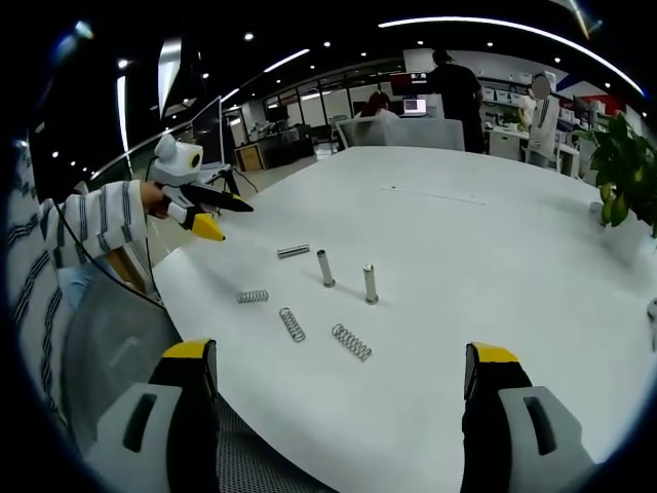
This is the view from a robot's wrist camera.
From the viewpoint of this photo, the spot at (466, 163) is 69 cm away.
The range from the camera to the spot at (234, 300) is 32 cm.
Along the optical axis, the spot at (272, 144) is offset behind the spot at (349, 332) by 414 cm.
The spot at (375, 310) appears at a camera distance of 26 cm.
Measured from the camera, the spot at (337, 379) is 20 cm away.
